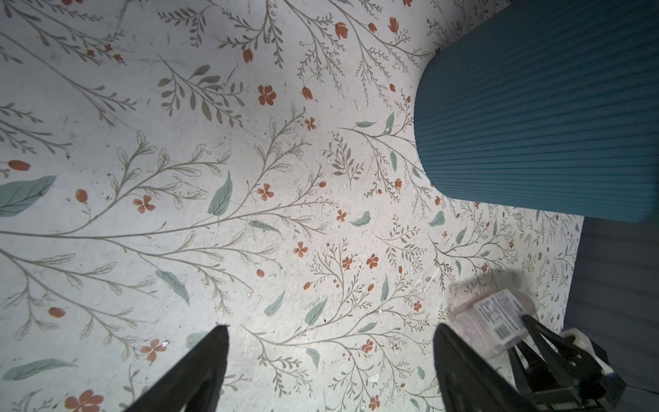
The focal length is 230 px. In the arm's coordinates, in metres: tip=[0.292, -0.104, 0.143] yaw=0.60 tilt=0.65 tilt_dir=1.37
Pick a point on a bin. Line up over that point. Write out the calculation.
Bin: pixel (534, 114)
Spot straight below the gripper: (257, 262)
Offset right in the picture: about 0.188 m
Offset up in the picture: about 0.116 m
Picture right, in the arm's axes = (cos(yaw), sin(yaw)) = (cos(0.60), sin(0.60)) = (0.825, 0.565)
Picture up, in the arm's axes = (-sin(yaw), cos(yaw)) = (-0.565, 0.825)
Move = offset right * picture right + offset up * picture up = 0.188 * (0.825, 0.565) + 0.116 * (-0.565, 0.825) = (0.090, 0.202) m
New position = tip + move = (0.292, -0.104) + (0.090, 0.202) = (0.382, 0.098) m
Distance to move = sqrt(0.090^2 + 0.202^2) = 0.221 m
Lined up before moving (within 0.02 m)? 0.221 >= 0.02, so no
